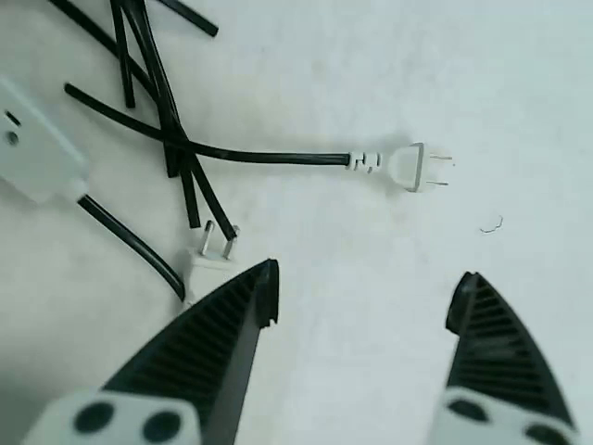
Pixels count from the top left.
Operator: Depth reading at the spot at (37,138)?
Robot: 15.5 cm
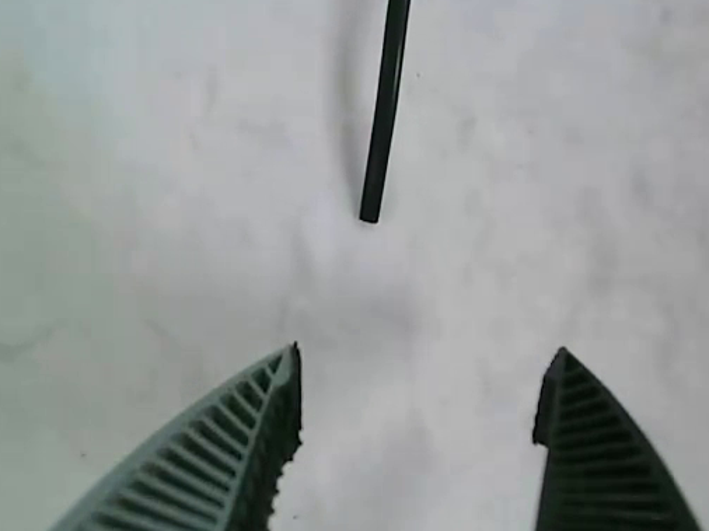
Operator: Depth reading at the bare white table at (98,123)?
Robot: 16.9 cm
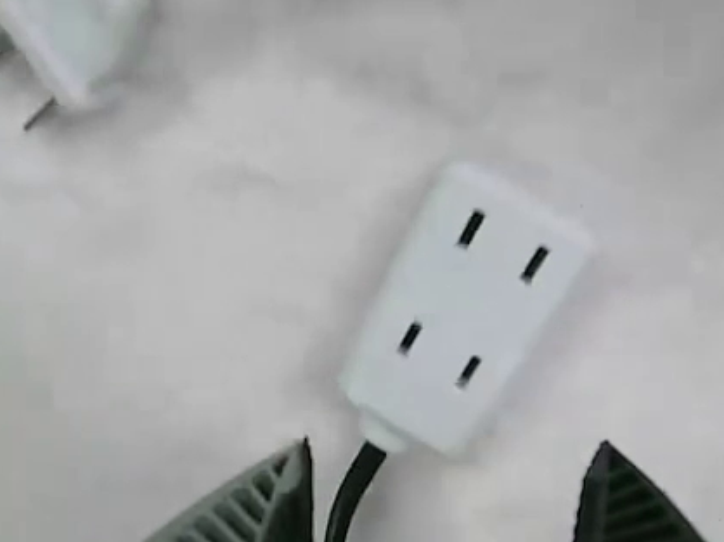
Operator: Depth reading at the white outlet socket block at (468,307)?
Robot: 15.4 cm
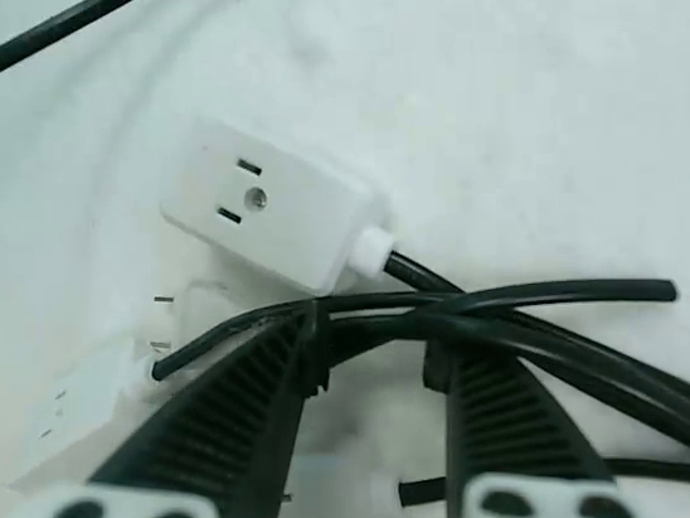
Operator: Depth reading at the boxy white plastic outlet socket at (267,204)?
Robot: 12.6 cm
